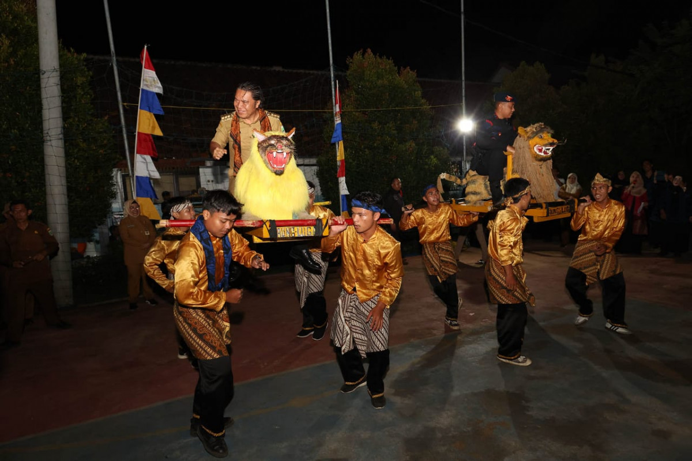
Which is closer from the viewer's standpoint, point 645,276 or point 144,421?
point 144,421

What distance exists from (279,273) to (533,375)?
682 cm

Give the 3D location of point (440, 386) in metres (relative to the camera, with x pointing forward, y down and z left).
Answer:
(4.38, 1.42, -0.86)

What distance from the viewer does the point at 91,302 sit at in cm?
861

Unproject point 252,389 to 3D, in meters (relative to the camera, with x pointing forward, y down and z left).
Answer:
(4.54, 1.51, 0.88)

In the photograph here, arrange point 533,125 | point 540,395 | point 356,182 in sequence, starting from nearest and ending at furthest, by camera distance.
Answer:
point 540,395 → point 533,125 → point 356,182

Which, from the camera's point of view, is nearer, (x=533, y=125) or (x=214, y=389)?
(x=214, y=389)

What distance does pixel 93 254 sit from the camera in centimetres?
1270

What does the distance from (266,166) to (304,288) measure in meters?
2.40

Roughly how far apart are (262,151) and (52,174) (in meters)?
5.80

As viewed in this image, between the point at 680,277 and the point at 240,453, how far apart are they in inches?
309

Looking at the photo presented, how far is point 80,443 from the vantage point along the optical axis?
375 centimetres

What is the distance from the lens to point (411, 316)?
262 inches

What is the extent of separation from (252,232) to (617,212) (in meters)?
4.20

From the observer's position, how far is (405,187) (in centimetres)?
1225

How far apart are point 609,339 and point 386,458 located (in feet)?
10.9

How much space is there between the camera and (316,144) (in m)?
16.1

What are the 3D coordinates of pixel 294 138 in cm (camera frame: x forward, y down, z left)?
(1608, -309, 171)

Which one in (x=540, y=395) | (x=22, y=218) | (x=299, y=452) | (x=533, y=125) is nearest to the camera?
(x=299, y=452)

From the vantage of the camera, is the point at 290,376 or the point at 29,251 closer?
the point at 290,376

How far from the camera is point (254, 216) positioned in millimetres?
3816

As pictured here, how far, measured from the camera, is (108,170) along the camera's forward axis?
33.1ft

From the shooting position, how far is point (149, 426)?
3.95 metres
